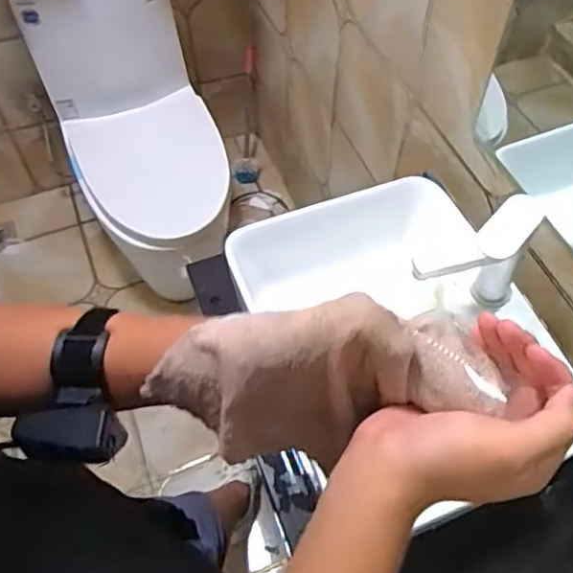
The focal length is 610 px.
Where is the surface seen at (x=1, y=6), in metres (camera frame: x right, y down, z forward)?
(-0.723, -0.714, 1.540)

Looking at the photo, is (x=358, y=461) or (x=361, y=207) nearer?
(x=358, y=461)

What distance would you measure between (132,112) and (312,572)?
1597 millimetres

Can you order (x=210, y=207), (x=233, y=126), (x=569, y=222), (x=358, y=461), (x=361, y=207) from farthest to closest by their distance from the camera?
1. (x=233, y=126)
2. (x=210, y=207)
3. (x=569, y=222)
4. (x=361, y=207)
5. (x=358, y=461)

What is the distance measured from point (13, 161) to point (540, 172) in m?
1.53

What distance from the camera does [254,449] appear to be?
439 mm

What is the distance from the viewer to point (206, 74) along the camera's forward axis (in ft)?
6.44

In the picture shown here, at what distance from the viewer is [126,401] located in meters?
0.43

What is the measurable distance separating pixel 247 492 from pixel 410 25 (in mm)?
1045

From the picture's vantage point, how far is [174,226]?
6.269 ft

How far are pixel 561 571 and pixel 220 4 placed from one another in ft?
5.41

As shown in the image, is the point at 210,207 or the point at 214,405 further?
the point at 210,207

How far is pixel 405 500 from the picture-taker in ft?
1.09

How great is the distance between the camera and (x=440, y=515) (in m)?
0.71

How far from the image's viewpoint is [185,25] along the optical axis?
1.82m

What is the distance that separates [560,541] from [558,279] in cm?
36.0

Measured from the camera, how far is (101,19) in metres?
1.53

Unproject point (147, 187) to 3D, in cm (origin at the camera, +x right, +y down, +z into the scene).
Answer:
(-41.9, -30.3, 184.7)

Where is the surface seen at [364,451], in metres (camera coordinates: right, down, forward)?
(0.045, 0.094, 0.357)

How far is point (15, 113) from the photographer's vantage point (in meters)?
1.74

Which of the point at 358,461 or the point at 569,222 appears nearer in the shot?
the point at 358,461

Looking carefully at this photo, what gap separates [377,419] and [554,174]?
0.86 m

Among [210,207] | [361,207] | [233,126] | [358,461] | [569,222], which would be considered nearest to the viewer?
[358,461]
